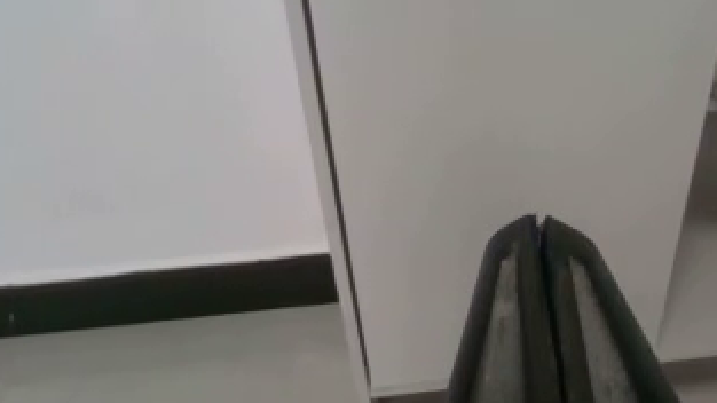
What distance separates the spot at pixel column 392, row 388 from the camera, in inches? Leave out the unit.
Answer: 22.7
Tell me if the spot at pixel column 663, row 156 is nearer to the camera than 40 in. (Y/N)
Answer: Y
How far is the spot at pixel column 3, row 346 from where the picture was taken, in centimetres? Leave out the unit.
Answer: 84.6
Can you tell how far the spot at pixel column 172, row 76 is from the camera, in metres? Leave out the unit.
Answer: 0.705
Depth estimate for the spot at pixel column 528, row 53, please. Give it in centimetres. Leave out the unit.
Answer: 42.0
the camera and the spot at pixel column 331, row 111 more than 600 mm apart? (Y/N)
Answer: N
